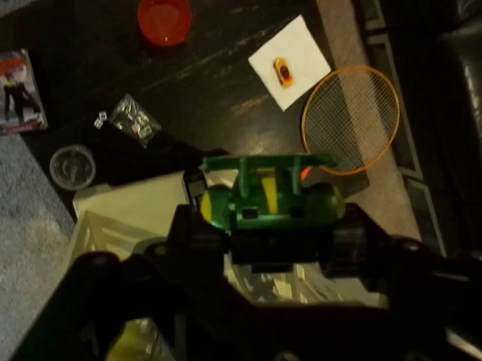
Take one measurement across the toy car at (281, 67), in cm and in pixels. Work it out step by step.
Physical size: about 7.9 cm
Endpoints: (278, 57), (288, 86)
Size in pixels = sqrt((288 - 278)^2 + (86 - 57)^2) = 31 px
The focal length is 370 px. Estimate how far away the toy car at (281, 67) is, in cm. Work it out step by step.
Depth = focal length * physical size / size in pixels = 370 * 7.9 / 31 = 94.3 cm
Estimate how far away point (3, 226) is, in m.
1.360
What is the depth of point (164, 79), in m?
0.917
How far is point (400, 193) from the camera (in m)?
1.644
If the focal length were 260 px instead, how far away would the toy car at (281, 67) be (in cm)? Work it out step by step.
Depth = focal length * physical size / size in pixels = 260 * 7.9 / 31 = 66.3 cm
